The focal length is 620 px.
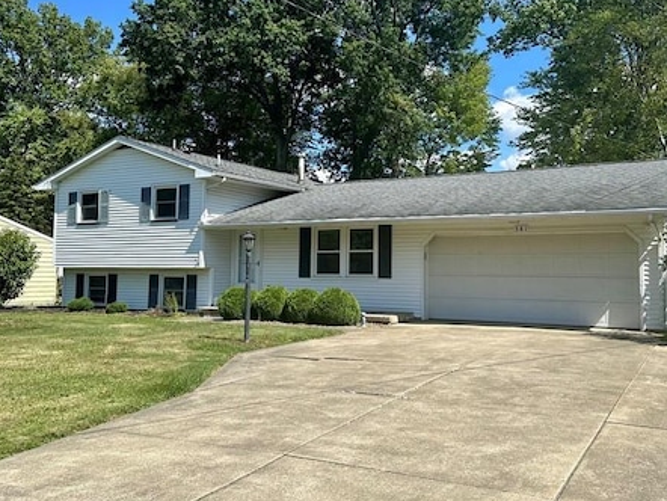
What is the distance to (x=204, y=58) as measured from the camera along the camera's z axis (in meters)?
29.0

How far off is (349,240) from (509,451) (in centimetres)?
1193

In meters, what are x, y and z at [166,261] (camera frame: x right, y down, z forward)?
(-4.78, 0.31, 18.01)

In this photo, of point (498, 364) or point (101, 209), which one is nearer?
point (498, 364)

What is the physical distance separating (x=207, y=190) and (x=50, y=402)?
37.8ft

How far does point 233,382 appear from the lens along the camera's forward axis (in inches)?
294

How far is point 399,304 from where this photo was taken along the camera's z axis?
15.6 meters

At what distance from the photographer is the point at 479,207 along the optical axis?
14141 millimetres

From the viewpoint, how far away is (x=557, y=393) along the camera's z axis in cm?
657

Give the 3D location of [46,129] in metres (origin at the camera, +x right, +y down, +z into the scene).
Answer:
(-16.75, -7.12, 36.42)

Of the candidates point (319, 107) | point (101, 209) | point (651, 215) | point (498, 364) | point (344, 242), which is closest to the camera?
point (498, 364)

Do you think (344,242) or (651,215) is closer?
(651,215)

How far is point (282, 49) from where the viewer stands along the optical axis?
27807 millimetres

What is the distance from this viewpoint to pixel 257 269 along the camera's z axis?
17.8m

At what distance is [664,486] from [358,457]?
1982 mm

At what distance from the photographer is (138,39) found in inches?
1156

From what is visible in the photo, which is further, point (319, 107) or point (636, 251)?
point (319, 107)

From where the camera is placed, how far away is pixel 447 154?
31279mm

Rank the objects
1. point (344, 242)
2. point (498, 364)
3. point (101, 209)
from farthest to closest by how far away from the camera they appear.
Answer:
point (101, 209), point (344, 242), point (498, 364)

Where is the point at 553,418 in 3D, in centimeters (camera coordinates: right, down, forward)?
(195, 149, 550)

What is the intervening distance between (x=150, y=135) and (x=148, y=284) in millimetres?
15662

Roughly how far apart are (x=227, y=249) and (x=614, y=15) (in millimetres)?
18680

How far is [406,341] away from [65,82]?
36.8 meters
